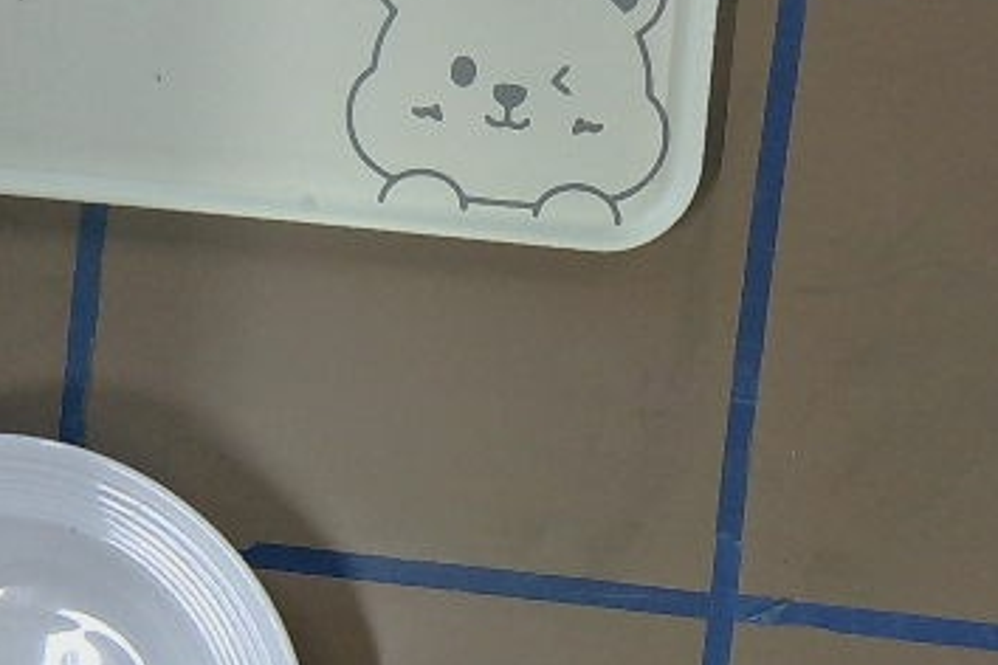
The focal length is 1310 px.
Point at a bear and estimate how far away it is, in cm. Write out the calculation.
Pixel: (503, 94)
Opposite edges: (371, 59), (655, 85)
Span in pixels = √((655 − 371)² + (85 − 59)²) = 285 px
True span ≈ 10.3 cm
Depth = focal length × true span / span in pixels = 1310 × 10.3 / 285 = 47.3 cm
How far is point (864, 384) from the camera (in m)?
0.48
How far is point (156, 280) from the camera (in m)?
0.48
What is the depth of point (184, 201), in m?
0.47
